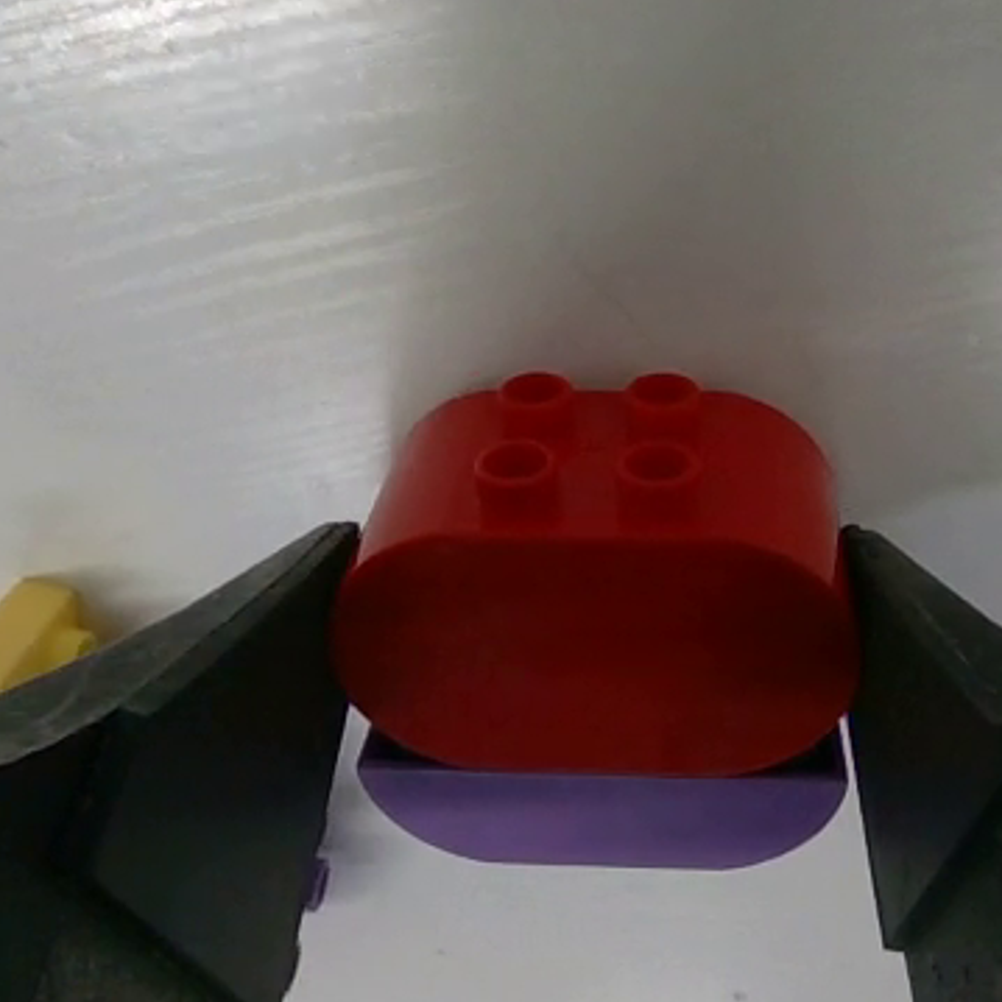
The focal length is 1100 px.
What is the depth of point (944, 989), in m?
0.093
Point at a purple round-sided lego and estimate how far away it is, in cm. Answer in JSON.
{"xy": [475, 813], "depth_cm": 14.2}
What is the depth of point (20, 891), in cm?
6.7
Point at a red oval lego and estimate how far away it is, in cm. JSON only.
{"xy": [593, 587], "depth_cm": 12.0}
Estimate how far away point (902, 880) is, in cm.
10.7
